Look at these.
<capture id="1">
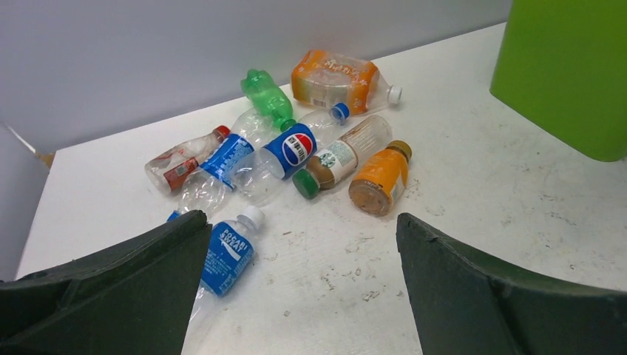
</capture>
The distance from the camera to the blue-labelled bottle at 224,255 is 377 mm.
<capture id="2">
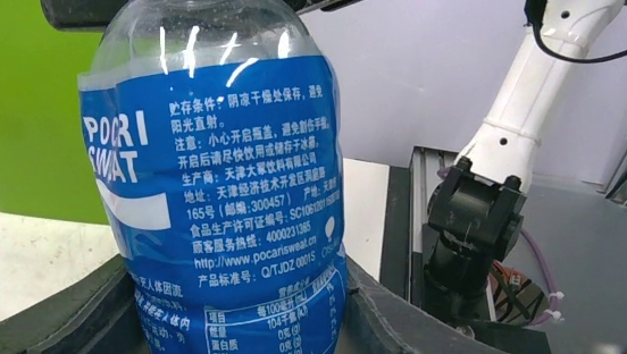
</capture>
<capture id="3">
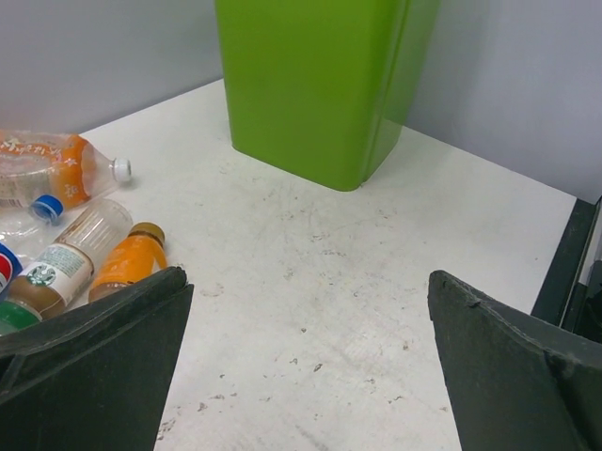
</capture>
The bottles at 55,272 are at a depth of 406 mm.
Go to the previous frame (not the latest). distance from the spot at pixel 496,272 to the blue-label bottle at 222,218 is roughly 573 mm
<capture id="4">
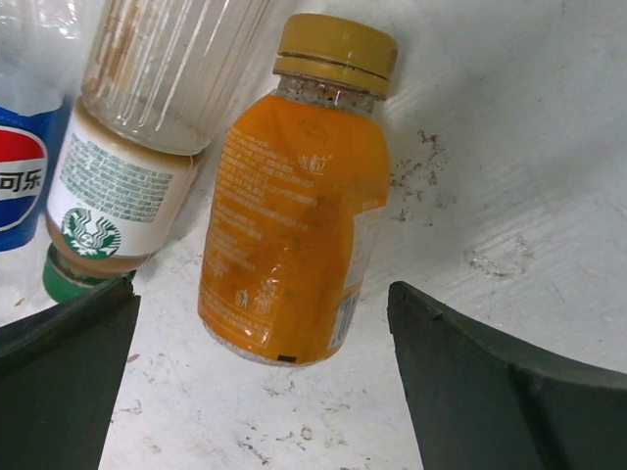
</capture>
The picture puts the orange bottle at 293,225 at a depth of 135 mm.
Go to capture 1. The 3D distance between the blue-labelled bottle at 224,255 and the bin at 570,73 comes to 515 mm.
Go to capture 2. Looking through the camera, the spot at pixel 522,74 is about 472 mm away.
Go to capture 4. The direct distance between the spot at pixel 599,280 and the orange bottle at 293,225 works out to 126 mm.
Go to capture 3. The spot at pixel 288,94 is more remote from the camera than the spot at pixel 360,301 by 81 mm.
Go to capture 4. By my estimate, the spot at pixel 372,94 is 139 mm from the camera.
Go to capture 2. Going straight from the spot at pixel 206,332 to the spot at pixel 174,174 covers 31 mm.
